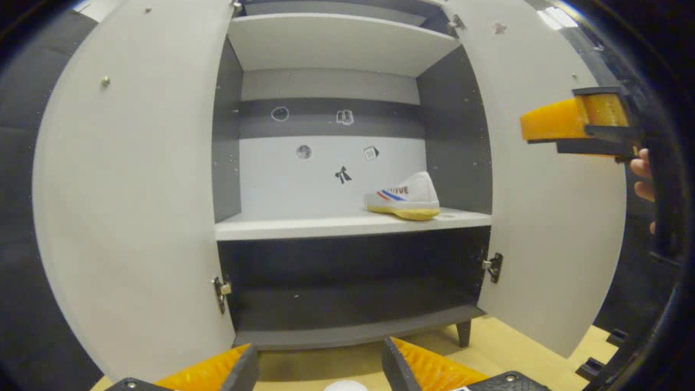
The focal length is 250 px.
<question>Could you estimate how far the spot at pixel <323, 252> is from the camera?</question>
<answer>Roughly 23.4 inches from the viewpoint.</answer>
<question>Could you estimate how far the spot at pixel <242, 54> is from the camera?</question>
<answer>Roughly 19.5 inches from the viewpoint.</answer>
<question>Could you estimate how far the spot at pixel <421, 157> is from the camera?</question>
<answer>Roughly 26.2 inches from the viewpoint.</answer>
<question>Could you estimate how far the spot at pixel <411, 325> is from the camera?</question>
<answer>Roughly 14.7 inches from the viewpoint.</answer>
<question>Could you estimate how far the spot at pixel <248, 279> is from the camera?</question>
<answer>Roughly 21.6 inches from the viewpoint.</answer>
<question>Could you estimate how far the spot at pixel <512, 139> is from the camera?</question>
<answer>Roughly 14.5 inches from the viewpoint.</answer>
